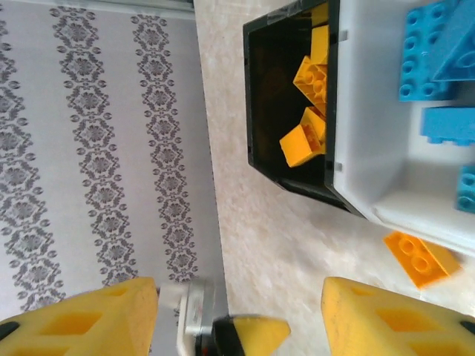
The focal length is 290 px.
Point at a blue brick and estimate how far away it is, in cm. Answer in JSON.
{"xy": [465, 187], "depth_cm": 19.3}
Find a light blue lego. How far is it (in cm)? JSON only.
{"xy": [450, 124], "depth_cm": 18.7}
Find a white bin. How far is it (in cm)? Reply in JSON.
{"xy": [398, 178], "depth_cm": 22.6}
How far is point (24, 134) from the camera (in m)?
0.490
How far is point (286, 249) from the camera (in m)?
0.424
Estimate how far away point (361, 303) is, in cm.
7.1
